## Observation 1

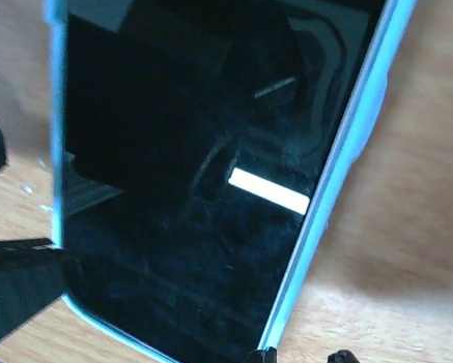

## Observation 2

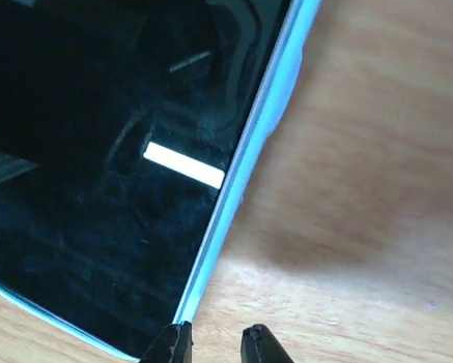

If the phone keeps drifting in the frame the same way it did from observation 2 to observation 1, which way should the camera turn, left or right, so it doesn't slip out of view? right
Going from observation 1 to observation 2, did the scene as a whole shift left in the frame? yes
